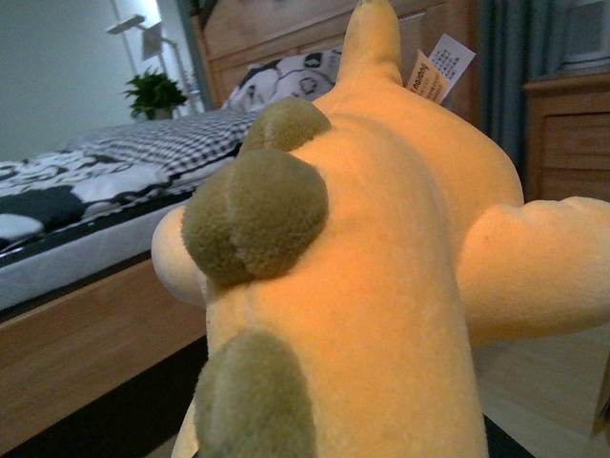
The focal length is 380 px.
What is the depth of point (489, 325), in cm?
11.3
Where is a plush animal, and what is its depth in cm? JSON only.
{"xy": [329, 236], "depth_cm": 7.0}
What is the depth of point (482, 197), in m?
0.12
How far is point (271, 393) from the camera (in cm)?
5.5
